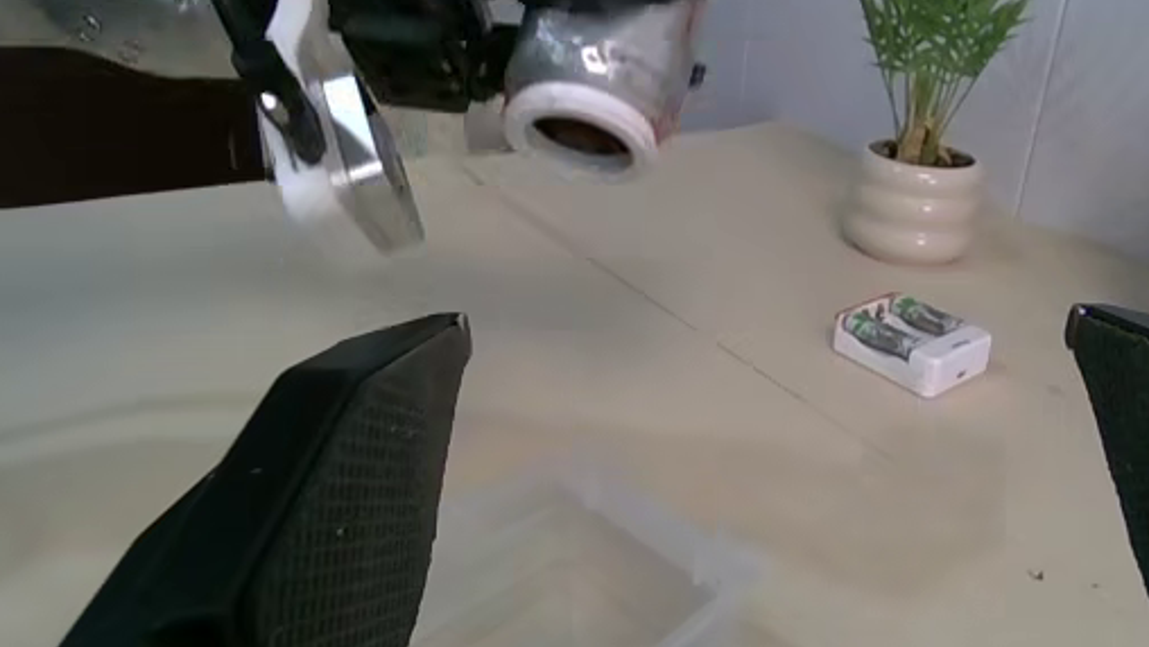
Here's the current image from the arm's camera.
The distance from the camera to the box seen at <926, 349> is 490 millimetres.
